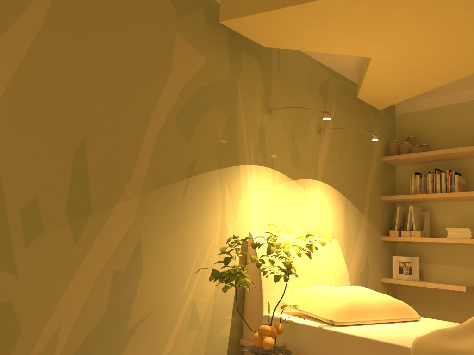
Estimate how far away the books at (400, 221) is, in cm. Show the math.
Opposite edges: (402, 207), (399, 236)
True size ~ 29.1 cm
Apparent size = sqrt((402 - 399)**2 + (236 - 207)**2) = 29 px
Focal length ~ 410 px
Distance from the camera = focal length * true size / apparent size = 410 * 29.1 / 29 = 411.4 cm
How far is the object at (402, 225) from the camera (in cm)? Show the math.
Opposite edges: (404, 210), (396, 236)
True size ~ 27.9 cm
Apparent size = sqrt((404 - 396)**2 + (236 - 210)**2) = 27 px
Distance from the camera = focal length * true size / apparent size = 410 * 27.9 / 27 = 423.7 cm
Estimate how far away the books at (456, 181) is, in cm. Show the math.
Opposite edges: (456, 171), (456, 192)
True size ~ 18.7 cm
Apparent size = 192 - 171 = 21 px
Distance from the camera = focal length * true size / apparent size = 410 * 18.7 / 21 = 365.1 cm
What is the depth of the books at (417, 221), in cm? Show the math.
Opposite edges: (418, 207), (418, 237)
True size ~ 28.5 cm
Apparent size = 237 - 207 = 30 px
Distance from the camera = focal length * true size / apparent size = 410 * 28.5 / 30 = 389.5 cm
